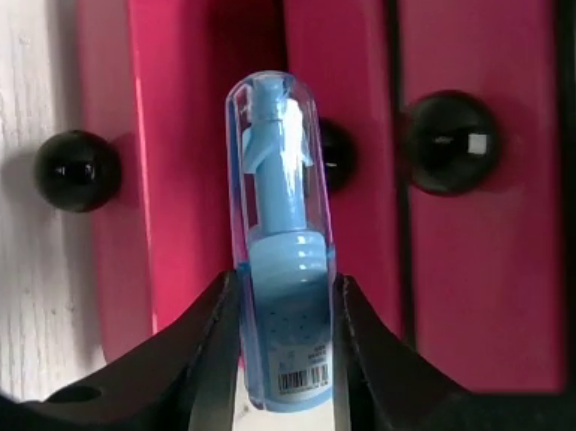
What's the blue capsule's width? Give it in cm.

2.6 centimetres

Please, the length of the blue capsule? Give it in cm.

8.7 centimetres

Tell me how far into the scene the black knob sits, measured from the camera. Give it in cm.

15.8 centimetres

